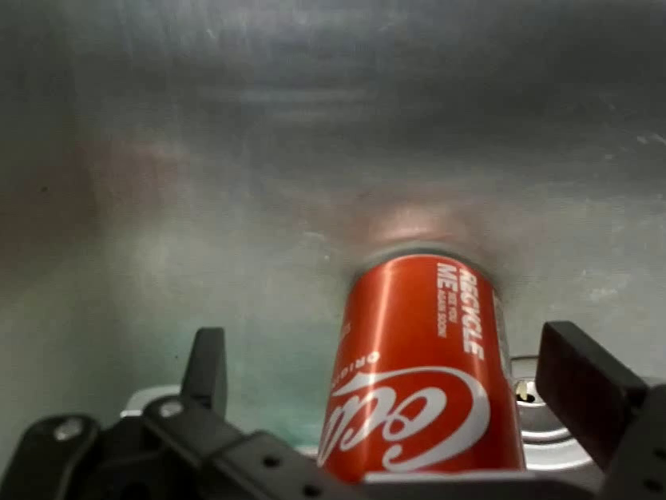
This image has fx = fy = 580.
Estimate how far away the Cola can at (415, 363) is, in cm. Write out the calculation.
Actual span ≈ 5.2 cm
Endpoints: (334, 371), (506, 356)
Apparent span = √((506 − 334)² + (371 − 356)²) = 173 px
Depth = focal length × actual span ÷ apparent span = 580 × 5.2 ÷ 173 = 17.4 cm
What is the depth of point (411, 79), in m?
0.173
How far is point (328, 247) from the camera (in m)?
0.213
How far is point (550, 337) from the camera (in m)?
0.152
